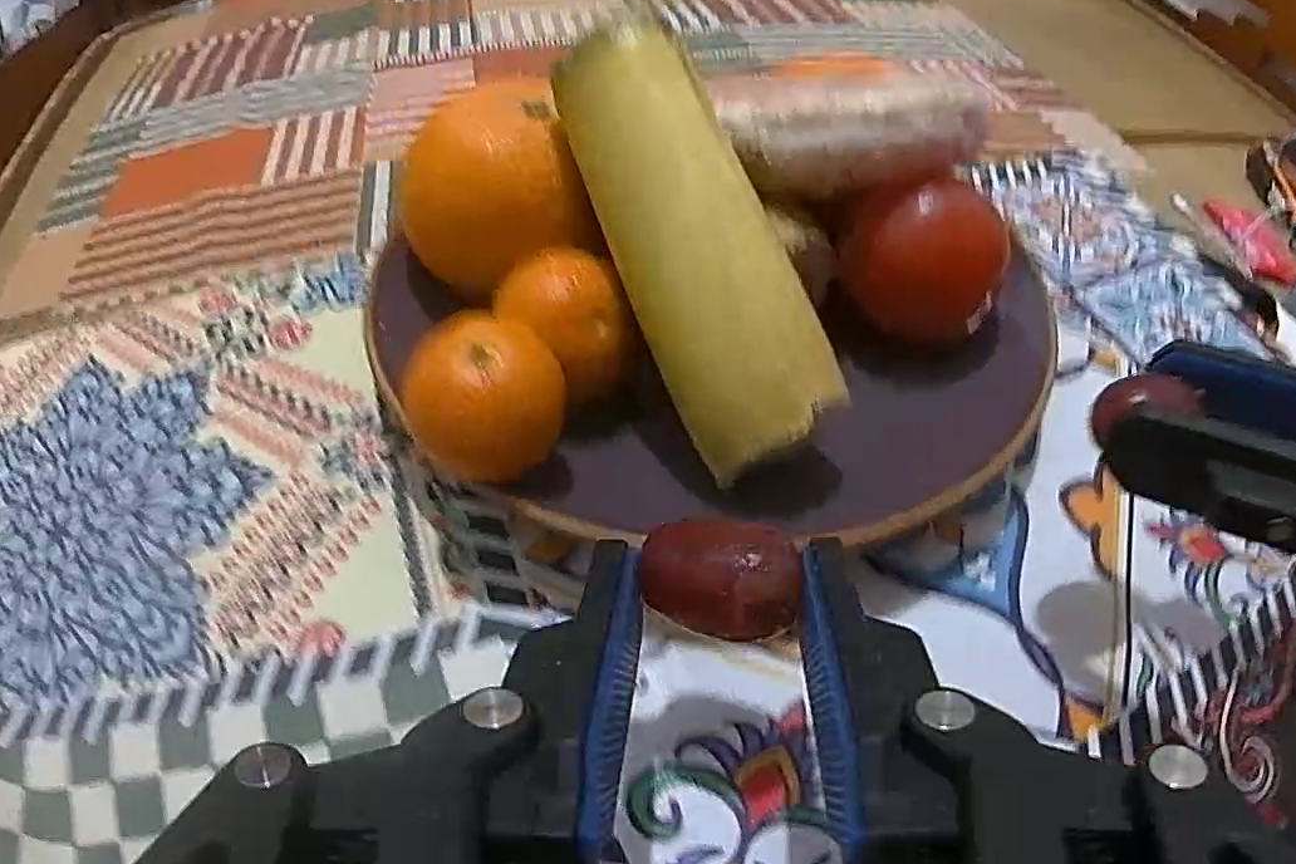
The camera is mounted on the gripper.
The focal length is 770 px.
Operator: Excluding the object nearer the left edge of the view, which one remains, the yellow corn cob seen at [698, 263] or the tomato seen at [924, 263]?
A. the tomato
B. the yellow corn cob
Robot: A. the tomato
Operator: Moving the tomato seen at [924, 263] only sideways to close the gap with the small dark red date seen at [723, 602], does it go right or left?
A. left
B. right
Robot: A. left
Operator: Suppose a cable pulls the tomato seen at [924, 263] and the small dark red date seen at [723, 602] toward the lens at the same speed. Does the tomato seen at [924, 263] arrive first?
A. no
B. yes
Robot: A. no
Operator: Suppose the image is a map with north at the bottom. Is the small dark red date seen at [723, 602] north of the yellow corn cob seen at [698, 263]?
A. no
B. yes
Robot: B. yes
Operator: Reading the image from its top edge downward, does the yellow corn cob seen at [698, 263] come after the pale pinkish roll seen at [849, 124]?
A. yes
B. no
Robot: A. yes
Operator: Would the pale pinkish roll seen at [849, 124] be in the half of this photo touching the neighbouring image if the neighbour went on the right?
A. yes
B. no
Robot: A. yes
